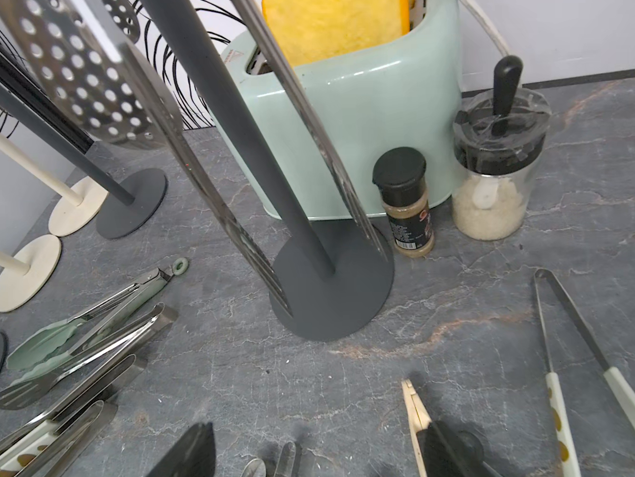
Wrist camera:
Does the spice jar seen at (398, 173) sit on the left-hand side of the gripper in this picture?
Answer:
Nope.
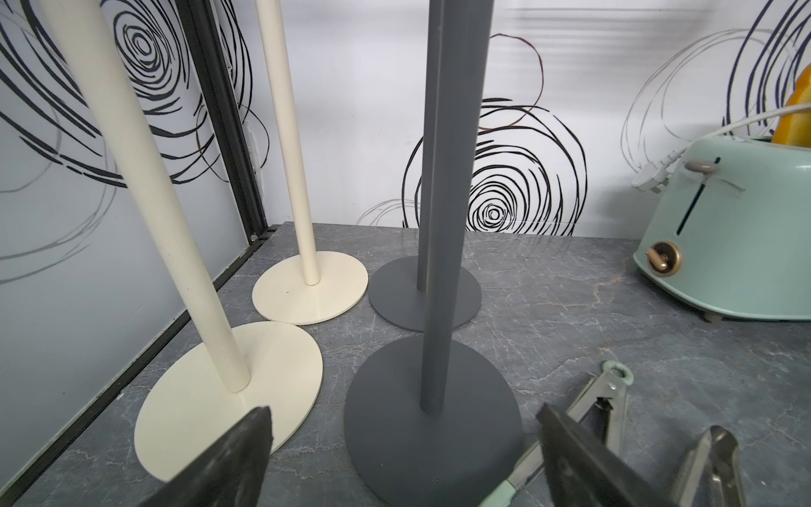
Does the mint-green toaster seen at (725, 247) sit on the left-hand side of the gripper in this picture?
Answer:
Nope.
